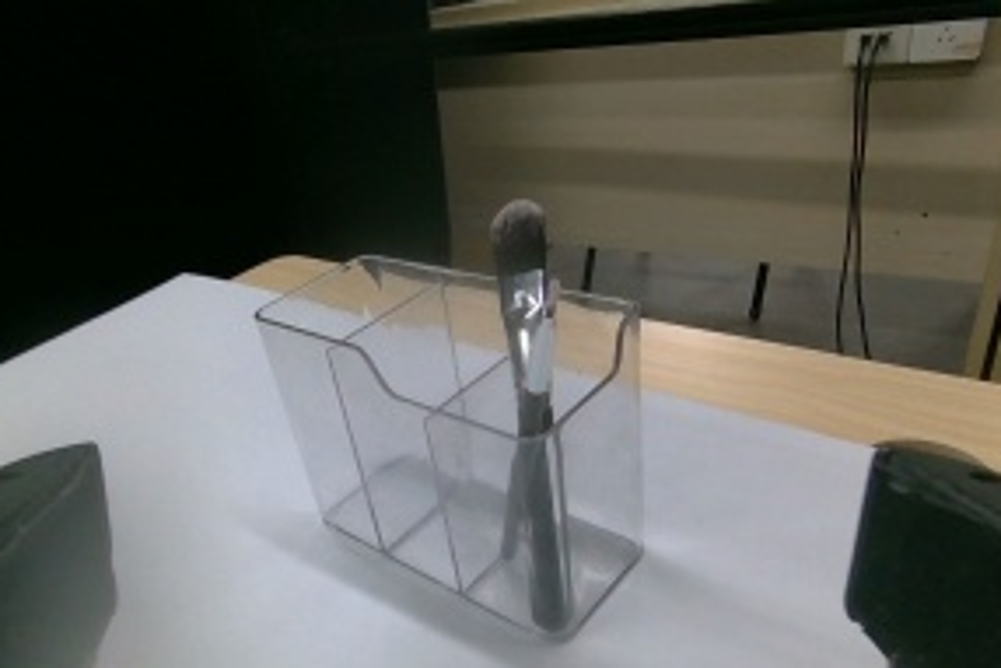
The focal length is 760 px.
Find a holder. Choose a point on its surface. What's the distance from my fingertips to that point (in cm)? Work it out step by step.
Where the fingertips would meet: pixel (467, 462), depth ≈ 11.2 cm
Holder: pixel (456, 438), depth ≈ 22.9 cm
Ahead = object depth - fingertip depth = 22.9 - 11.2 = 11.7 cm
Right of the fingertips ≈ 0.6 cm
Down from the fingertips ≈ 0.0 cm
Total distance = √(ahead² + right² + down²) = √(11.7² + 0.6² + 0.0²) = 11.7 cm
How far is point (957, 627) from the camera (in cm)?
7.4
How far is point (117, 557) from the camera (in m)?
0.34
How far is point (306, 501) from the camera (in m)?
0.35
